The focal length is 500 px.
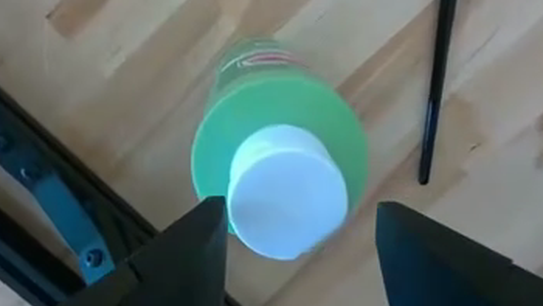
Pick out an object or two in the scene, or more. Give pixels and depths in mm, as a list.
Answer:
- upright green bottle (276, 151): 105 mm

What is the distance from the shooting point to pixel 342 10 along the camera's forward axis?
257 mm

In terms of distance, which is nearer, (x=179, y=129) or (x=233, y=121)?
(x=233, y=121)

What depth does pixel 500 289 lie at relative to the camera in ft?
0.224

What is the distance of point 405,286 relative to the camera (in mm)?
92

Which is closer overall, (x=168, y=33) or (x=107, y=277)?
(x=107, y=277)

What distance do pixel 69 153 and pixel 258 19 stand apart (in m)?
0.126

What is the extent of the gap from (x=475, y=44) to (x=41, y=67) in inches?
9.02

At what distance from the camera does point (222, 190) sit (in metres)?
0.135

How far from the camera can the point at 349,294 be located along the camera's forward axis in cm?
30.8

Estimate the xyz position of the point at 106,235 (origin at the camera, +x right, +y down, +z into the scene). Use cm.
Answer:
(-8.1, 4.0, 24.5)

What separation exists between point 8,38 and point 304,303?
0.224 m

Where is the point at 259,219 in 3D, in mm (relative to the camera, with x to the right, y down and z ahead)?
(-3, 14, 109)

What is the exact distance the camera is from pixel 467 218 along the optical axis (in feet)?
0.972

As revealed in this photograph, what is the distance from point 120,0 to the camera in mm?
250

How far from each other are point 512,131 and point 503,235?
0.064m

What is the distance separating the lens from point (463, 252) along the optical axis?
81 mm

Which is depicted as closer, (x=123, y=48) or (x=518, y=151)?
(x=123, y=48)
